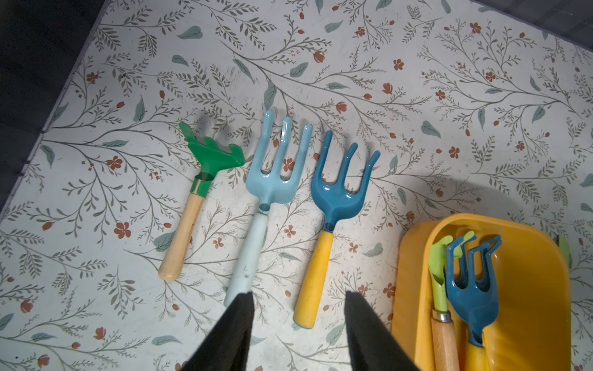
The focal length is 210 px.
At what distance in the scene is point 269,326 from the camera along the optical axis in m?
0.243

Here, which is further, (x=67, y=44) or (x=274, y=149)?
(x=67, y=44)

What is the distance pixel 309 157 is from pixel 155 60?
230 millimetres

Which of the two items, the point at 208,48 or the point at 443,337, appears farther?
the point at 208,48

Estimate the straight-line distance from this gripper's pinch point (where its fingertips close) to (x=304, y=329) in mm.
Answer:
187

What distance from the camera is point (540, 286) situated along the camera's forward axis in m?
0.237

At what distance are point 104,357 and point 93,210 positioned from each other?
0.150 metres

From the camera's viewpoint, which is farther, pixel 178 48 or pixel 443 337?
pixel 178 48

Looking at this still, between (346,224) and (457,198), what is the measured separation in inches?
6.30

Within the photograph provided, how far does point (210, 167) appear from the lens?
0.250 meters

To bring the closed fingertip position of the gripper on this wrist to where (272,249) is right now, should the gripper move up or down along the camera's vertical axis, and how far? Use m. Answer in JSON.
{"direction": "down", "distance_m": 0.023}

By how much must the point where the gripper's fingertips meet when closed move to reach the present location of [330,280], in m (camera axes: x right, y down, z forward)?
(0.042, 0.059, 0.160)

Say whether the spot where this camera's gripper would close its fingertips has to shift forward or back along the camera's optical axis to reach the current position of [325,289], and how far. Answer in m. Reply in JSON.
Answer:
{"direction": "forward", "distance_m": 0.158}

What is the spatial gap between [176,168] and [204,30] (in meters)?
0.178

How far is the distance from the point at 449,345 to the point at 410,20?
0.409 metres

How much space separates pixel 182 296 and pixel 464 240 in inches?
13.47

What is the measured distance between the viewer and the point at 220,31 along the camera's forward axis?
0.919 feet

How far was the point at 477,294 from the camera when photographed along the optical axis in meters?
0.253

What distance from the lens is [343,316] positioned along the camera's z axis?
0.252 metres

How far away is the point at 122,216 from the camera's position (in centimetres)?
24.2

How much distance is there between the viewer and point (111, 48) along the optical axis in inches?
10.35

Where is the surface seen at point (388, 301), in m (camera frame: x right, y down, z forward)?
(0.116, 0.135, 0.260)

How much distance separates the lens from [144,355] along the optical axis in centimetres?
22.8

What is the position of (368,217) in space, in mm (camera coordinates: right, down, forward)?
(94, 39, 269)

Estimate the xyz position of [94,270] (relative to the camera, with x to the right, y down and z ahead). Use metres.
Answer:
(-0.226, 0.088, 0.232)
